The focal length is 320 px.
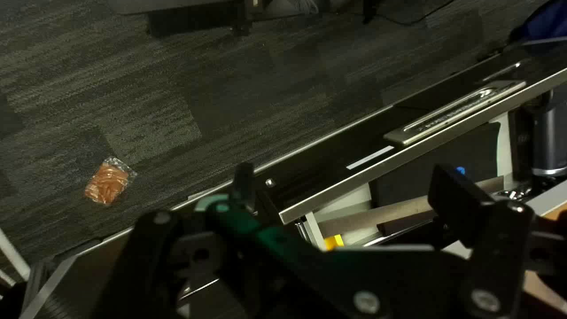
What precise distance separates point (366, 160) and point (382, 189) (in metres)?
0.05

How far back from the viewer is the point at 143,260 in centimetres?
8.7

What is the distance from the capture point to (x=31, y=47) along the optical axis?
0.98 m

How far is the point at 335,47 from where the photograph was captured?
1231mm

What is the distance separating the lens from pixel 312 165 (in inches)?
21.17

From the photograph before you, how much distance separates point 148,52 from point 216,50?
0.22 metres

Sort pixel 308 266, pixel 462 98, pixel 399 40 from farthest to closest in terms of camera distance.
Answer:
pixel 399 40, pixel 462 98, pixel 308 266

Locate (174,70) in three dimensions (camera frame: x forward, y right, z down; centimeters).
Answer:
(109.7, -37.3, -30.6)

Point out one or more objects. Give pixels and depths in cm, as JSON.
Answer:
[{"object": "carpeted floor", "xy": [266, 88], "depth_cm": 119.1}]

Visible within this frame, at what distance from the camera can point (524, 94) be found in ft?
1.45

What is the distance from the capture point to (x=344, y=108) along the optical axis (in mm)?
1292

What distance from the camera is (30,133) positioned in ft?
3.39

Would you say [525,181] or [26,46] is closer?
[525,181]

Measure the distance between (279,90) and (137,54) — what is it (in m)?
0.49

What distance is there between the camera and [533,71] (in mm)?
511

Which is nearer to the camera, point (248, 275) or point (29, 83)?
point (248, 275)

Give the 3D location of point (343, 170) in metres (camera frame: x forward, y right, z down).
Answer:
(0.455, 0.083, 0.014)

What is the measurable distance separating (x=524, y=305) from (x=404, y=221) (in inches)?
17.83
